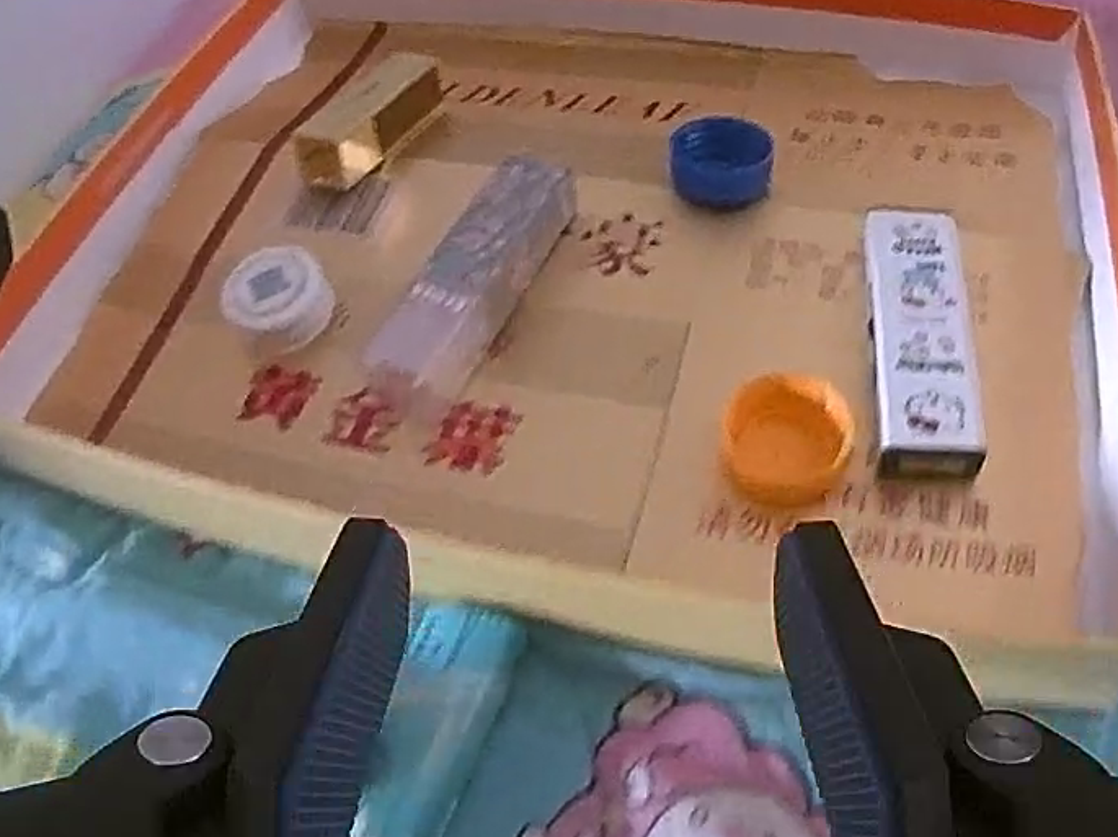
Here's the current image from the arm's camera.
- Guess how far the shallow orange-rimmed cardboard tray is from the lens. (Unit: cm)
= 22.8
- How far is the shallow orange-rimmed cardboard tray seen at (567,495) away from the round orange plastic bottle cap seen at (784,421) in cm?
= 5.3
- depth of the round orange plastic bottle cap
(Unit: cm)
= 23.0
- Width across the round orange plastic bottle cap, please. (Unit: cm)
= 3.0
